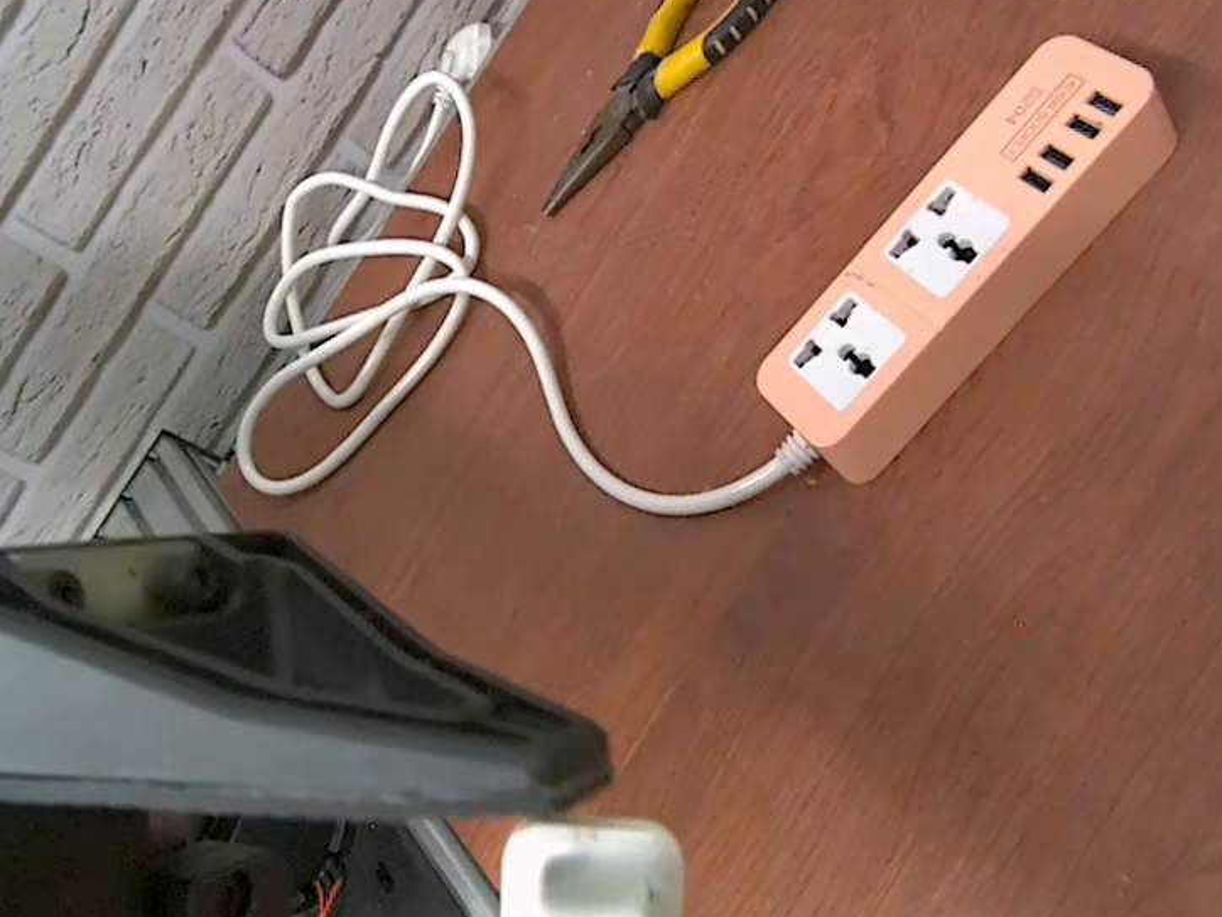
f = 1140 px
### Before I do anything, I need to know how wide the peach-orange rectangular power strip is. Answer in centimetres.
5.6

